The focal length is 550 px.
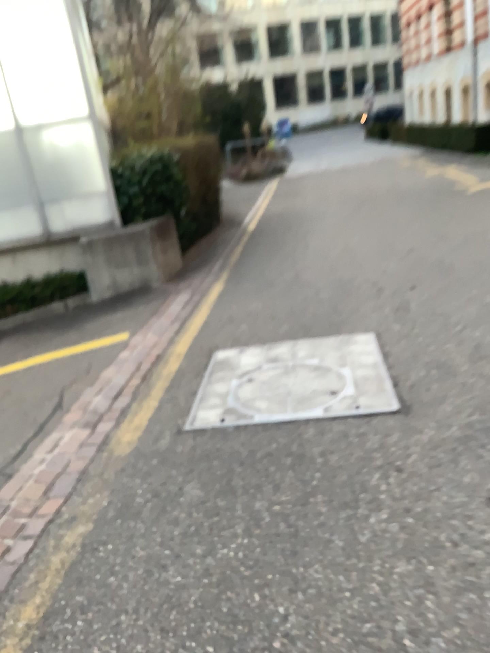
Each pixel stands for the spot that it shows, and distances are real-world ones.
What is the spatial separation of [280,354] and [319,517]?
1.59 m

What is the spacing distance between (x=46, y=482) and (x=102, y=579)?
77cm

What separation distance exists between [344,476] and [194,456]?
2.37 feet

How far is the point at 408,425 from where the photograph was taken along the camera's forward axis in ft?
8.25

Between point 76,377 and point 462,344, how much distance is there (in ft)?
8.09

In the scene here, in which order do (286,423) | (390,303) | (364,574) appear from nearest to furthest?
(364,574) < (286,423) < (390,303)

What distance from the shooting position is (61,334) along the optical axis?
486 cm

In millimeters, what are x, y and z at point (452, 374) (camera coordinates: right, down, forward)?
(1097, 294, 2910)

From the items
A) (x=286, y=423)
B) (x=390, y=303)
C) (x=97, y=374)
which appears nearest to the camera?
(x=286, y=423)

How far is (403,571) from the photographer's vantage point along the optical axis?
5.69ft

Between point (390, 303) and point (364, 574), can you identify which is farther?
point (390, 303)

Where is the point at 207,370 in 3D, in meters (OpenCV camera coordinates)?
(-0.23, 0.32, 3.49)

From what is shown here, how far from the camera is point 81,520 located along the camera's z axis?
7.40ft

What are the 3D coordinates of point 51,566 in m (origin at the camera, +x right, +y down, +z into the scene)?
(-0.71, 0.91, 2.03)

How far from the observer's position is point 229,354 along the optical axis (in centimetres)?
367

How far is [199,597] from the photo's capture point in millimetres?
1776

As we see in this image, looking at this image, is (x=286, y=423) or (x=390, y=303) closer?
(x=286, y=423)

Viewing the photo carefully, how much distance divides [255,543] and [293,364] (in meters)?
1.51

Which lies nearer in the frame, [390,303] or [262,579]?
[262,579]

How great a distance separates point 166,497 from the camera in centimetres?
230

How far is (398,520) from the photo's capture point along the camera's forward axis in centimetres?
195

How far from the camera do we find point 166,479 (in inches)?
95.4

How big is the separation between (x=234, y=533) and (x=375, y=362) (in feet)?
4.99
